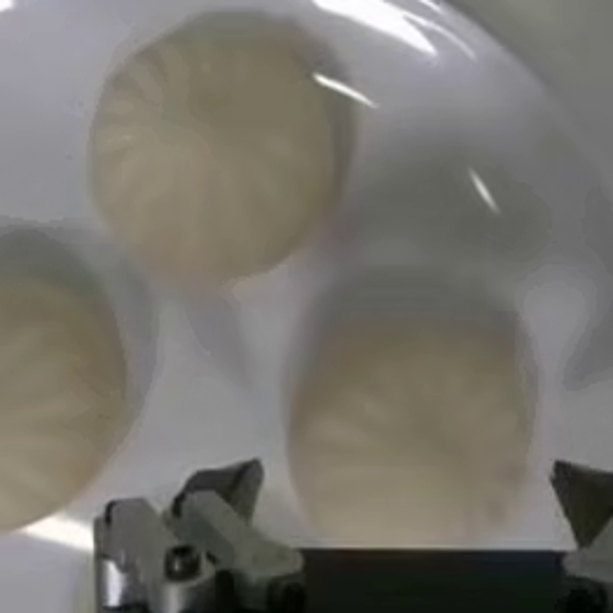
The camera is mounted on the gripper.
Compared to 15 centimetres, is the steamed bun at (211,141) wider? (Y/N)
N
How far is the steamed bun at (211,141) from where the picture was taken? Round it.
24 centimetres.
